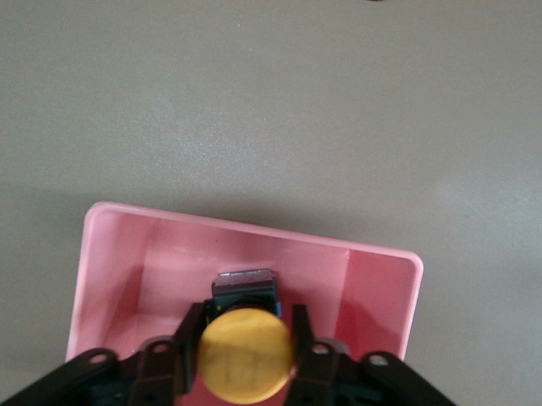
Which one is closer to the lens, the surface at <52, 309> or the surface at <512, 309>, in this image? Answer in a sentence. Comparing how far the surface at <52, 309> and the surface at <512, 309> are from the camera, the nearer is the surface at <52, 309>.
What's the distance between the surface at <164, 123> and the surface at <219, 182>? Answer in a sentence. From the surface at <164, 123> to the surface at <219, 182> it is 1.9 in.
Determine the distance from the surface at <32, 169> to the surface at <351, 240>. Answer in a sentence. The 3D distance between the surface at <32, 169> and the surface at <351, 240> comes to 7.8 in.
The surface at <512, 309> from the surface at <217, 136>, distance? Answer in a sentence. A string stretched from the surface at <512, 309> to the surface at <217, 136> would measure 9.3 in.
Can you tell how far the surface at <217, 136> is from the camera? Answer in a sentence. The surface at <217, 136> lies at roughly 7.9 in from the camera.
